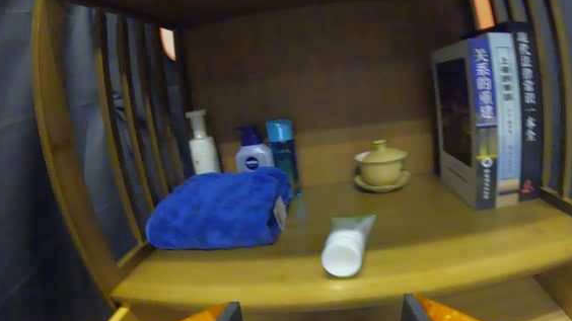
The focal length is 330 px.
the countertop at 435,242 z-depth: 32.8 centimetres
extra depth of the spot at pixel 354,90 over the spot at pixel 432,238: 23.6 centimetres
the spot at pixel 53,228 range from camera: 82.9 centimetres
